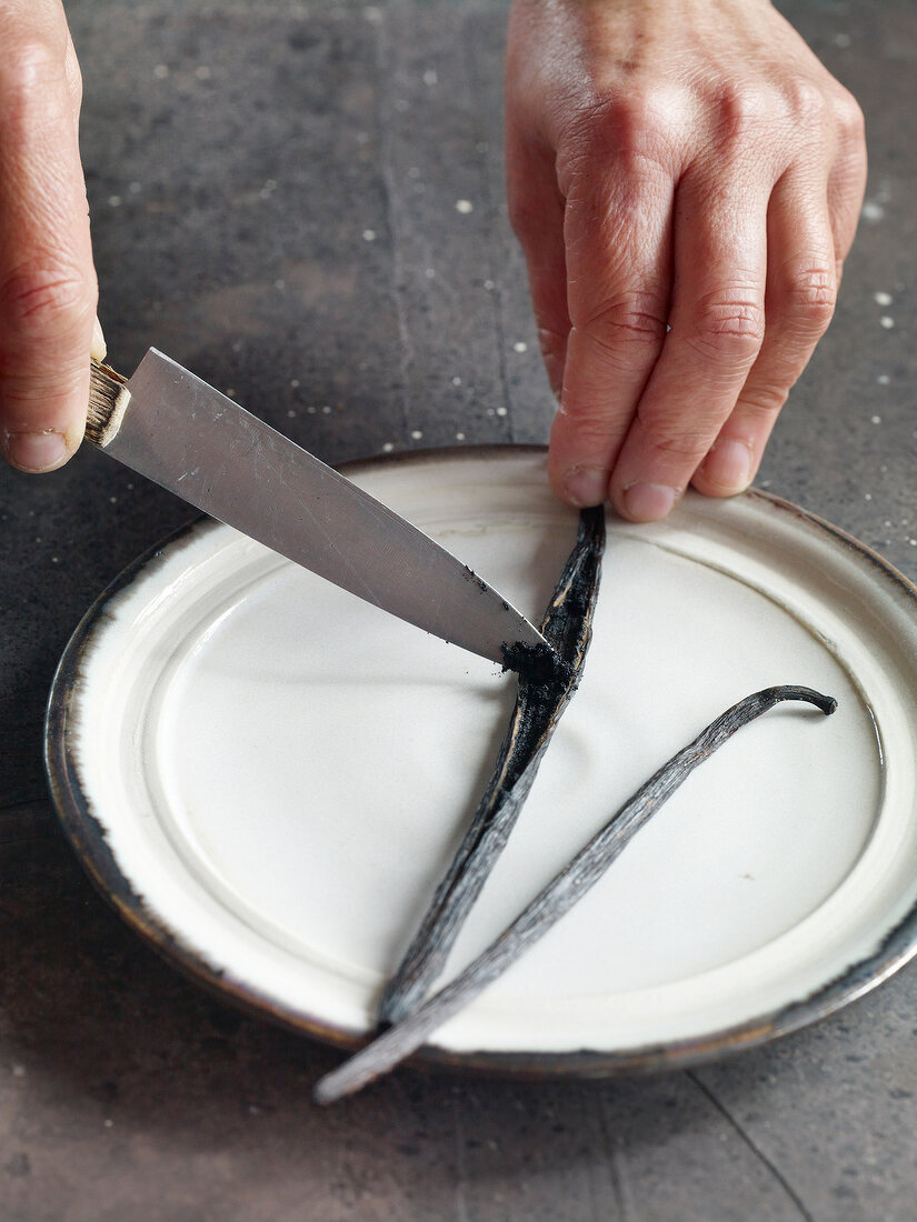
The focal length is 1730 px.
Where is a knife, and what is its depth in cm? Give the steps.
Location: (291, 502)
Endpoints: (93, 378), (551, 652)
Span in pixels = √((551 − 93)² + (652 − 378)²) = 534 px
True span ≈ 10.9 cm
Depth = focal length × true span ÷ span in pixels = 1730 × 10.9 ÷ 534 = 35.3 cm
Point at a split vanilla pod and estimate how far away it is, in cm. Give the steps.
Location: (505, 810)
Endpoints: (334, 1099), (602, 512)
Span in pixels = √((602 − 334)² + (1099 − 512)²) = 645 px
True span ≈ 12.5 cm
Depth = focal length × true span ÷ span in pixels = 1730 × 12.5 ÷ 645 = 33.5 cm
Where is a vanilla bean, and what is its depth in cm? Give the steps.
Location: (554, 895)
Endpoints: (319, 1101), (804, 687)
Span in pixels = √((804 − 319)² + (1101 − 687)²) = 638 px
True span ≈ 11.9 cm
Depth = focal length × true span ÷ span in pixels = 1730 × 11.9 ÷ 638 = 32.3 cm
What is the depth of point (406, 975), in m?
0.310
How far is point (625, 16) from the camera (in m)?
0.409
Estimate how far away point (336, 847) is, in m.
0.337
